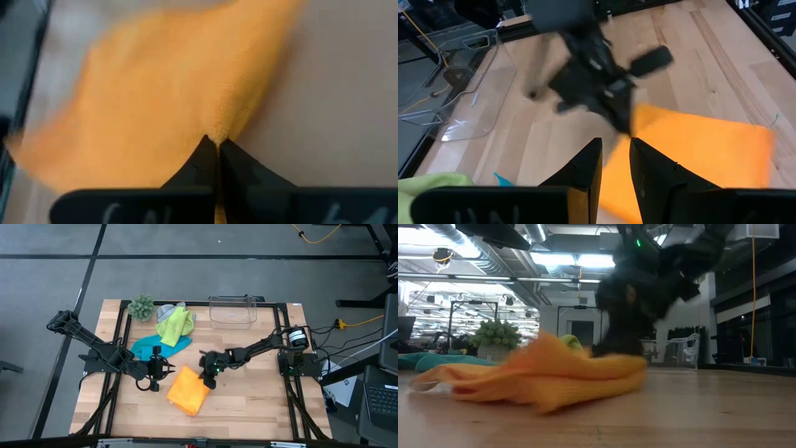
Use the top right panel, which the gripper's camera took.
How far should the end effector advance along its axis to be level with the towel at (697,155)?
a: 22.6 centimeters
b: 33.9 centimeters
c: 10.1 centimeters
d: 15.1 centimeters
d
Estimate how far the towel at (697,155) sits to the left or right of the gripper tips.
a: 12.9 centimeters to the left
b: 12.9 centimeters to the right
b
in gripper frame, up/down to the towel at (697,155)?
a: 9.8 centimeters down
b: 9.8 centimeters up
a
